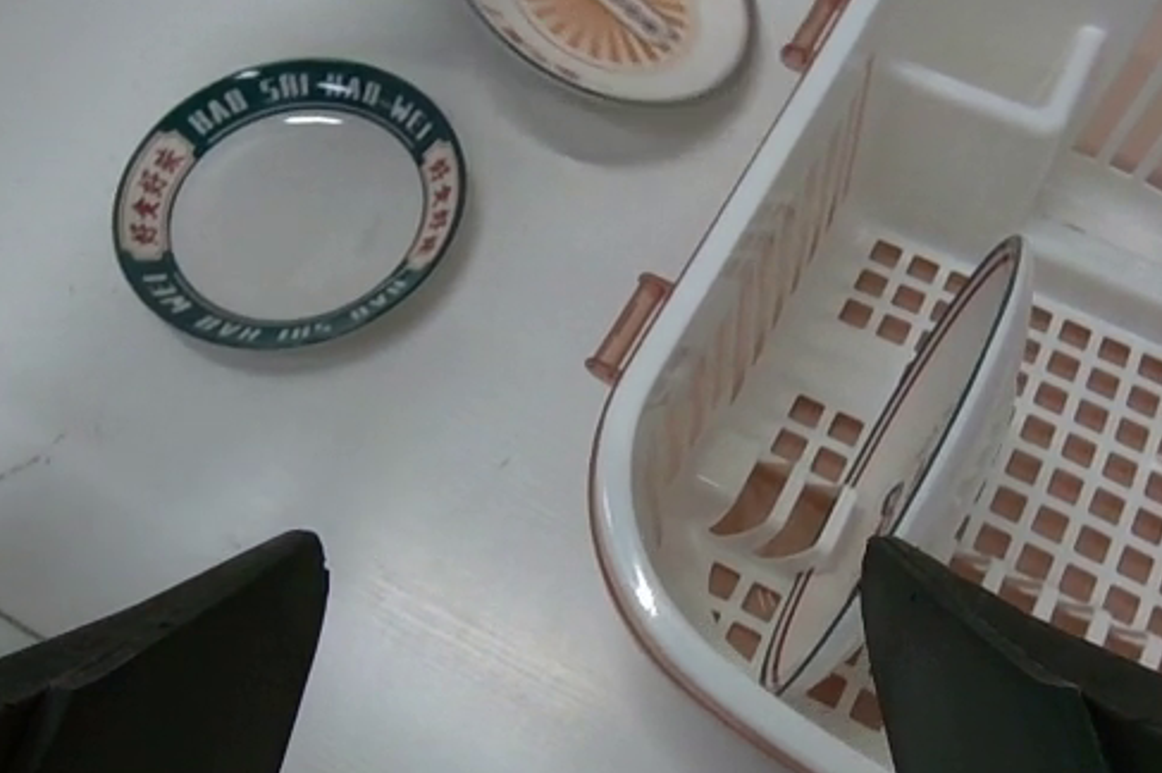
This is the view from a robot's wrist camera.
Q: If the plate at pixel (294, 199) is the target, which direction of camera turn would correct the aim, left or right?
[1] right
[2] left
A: [2]
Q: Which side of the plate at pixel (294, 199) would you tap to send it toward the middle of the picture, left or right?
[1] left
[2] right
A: [1]
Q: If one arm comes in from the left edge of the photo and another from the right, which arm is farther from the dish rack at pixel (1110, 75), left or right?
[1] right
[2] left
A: [2]
